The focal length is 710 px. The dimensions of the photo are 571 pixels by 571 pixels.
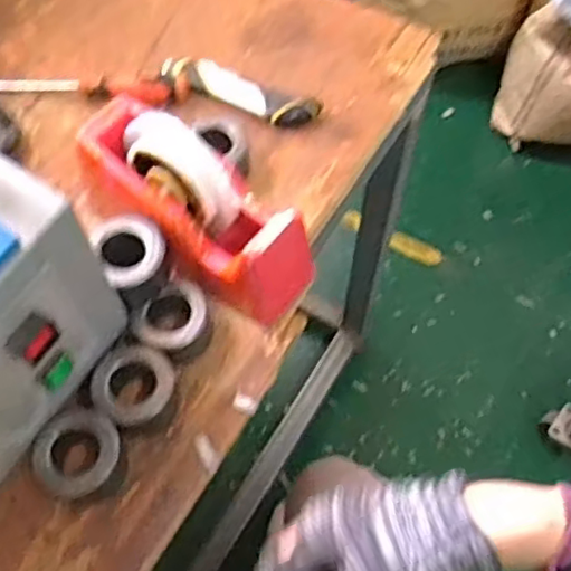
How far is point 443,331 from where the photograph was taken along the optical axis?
1.300 m

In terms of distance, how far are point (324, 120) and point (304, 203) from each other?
99 mm

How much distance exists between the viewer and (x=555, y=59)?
1338 mm

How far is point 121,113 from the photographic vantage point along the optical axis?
0.565 metres

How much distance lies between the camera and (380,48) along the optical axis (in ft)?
2.444

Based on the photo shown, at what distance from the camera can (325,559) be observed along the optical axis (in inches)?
14.34

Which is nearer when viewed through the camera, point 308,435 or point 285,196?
point 285,196

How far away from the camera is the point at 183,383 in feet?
1.827

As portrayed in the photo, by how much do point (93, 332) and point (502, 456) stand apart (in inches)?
33.05

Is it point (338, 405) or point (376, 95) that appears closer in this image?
point (376, 95)

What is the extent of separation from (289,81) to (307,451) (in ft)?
2.251

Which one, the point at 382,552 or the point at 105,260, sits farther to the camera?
the point at 105,260

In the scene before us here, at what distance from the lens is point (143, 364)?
1.718 ft

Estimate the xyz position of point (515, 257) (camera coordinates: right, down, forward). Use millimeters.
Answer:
(434, -51, 1363)

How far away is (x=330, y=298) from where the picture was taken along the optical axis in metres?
1.241

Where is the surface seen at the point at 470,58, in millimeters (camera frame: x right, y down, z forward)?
(379, -463, 1490)

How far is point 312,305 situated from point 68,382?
0.774m

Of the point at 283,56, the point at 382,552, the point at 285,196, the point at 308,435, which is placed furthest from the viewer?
the point at 308,435

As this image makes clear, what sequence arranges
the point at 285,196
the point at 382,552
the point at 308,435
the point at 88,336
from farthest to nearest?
1. the point at 308,435
2. the point at 285,196
3. the point at 88,336
4. the point at 382,552

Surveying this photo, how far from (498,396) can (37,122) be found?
874 millimetres

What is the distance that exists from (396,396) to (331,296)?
204 mm

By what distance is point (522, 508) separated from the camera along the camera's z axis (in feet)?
1.183

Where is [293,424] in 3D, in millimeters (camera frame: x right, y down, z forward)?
(12, 231, 1171)
